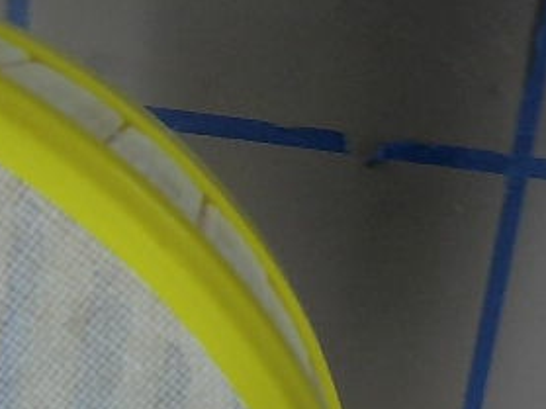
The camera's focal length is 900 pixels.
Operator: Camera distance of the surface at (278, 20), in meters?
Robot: 0.418 m
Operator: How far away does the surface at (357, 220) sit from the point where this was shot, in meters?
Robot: 0.435 m
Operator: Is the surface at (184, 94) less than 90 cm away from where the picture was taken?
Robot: Yes
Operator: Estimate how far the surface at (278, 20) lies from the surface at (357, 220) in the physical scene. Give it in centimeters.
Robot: 9.9 cm
